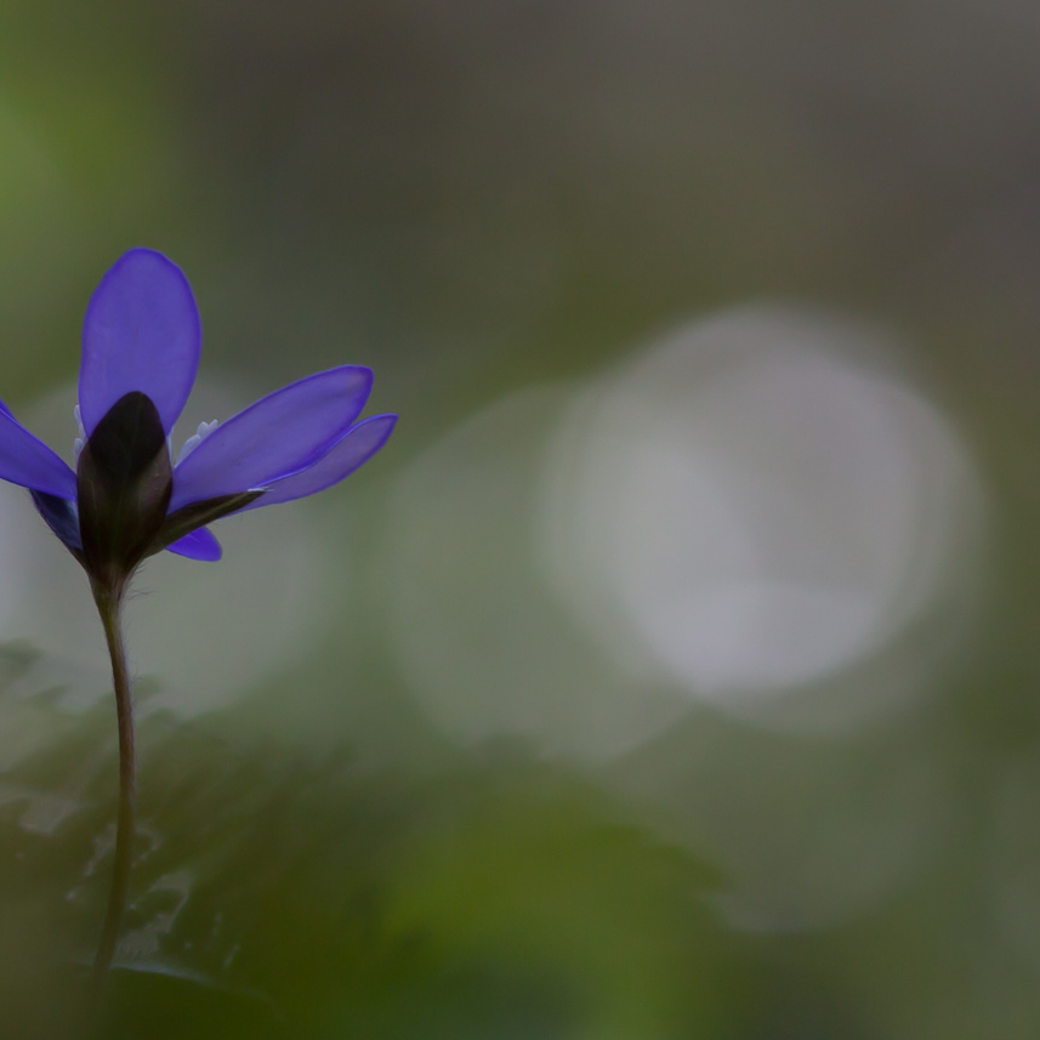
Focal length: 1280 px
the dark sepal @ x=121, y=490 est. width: 0.005m
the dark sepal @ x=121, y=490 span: 0.011m
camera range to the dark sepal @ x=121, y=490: 0.070m
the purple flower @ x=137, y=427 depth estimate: 0.068m
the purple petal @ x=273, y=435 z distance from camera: 0.065m
